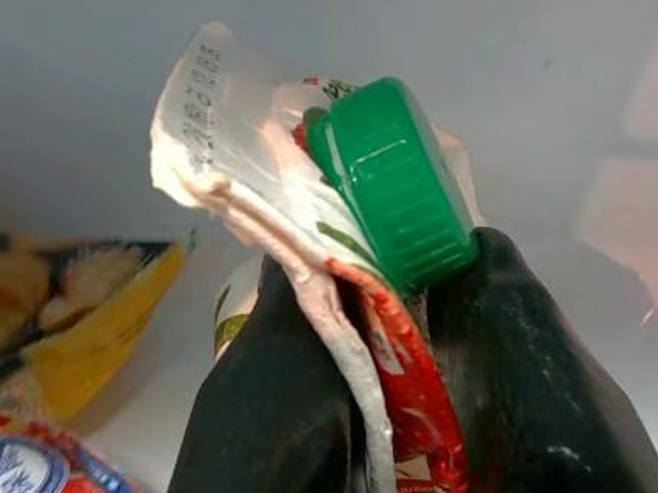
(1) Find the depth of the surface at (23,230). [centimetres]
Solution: 18 cm.
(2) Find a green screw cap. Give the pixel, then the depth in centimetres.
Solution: (390,199), 7 cm
